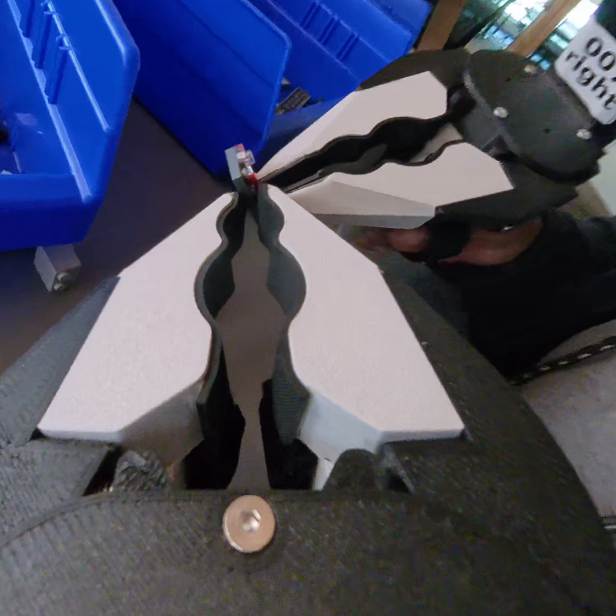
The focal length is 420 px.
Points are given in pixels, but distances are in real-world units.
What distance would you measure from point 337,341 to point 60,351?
5.1 cm

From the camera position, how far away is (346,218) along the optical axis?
0.162 metres

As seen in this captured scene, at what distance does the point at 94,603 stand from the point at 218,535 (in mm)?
14

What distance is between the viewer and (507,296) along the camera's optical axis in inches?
12.12

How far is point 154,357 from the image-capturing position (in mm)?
75

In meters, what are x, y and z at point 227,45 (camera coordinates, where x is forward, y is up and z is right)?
(0.203, 0.141, -0.043)

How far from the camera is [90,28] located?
0.123m

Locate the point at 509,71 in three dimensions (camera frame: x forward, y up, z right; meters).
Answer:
(0.198, 0.113, 0.094)

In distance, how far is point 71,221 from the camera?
14.2 cm

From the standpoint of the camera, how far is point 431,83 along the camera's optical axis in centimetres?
18.5

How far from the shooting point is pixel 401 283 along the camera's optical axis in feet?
0.317

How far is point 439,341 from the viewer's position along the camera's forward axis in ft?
0.279

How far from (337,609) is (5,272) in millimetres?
174

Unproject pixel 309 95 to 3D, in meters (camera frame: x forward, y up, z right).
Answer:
(0.379, 0.203, 0.001)

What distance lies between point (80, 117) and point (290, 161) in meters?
0.079

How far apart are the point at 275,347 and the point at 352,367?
147 millimetres

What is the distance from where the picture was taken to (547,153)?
18.7 cm
